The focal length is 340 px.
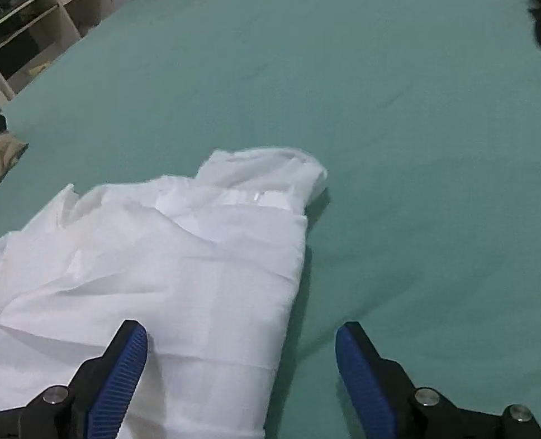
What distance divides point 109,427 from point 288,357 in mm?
104

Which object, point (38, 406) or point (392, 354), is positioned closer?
point (38, 406)

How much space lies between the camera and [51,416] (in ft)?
0.190

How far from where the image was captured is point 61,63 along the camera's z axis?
28.22 inches

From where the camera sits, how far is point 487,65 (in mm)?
283

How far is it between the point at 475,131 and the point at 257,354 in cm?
23.1

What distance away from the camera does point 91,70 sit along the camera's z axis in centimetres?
56.0

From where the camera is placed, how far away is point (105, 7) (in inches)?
60.78

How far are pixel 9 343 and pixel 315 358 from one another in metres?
0.160

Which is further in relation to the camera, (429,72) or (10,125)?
(10,125)

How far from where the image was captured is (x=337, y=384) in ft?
0.481

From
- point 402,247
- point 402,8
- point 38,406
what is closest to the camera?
point 38,406

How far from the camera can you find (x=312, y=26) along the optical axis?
41.7 cm

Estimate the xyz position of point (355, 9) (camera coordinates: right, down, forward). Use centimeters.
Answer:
(13.2, -31.4, 43.5)

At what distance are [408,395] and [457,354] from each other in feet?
0.284

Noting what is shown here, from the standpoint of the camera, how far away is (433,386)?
13.4 cm

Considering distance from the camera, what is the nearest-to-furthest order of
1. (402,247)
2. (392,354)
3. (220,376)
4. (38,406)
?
(38,406) < (220,376) < (392,354) < (402,247)

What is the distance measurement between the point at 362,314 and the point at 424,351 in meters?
0.038

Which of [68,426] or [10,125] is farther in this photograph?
[10,125]

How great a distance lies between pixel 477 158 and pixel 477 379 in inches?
5.98

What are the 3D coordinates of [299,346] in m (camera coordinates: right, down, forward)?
(0.015, 0.063, 0.163)

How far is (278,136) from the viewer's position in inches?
10.69

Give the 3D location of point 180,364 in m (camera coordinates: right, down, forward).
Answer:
(-0.033, 0.053, 0.115)
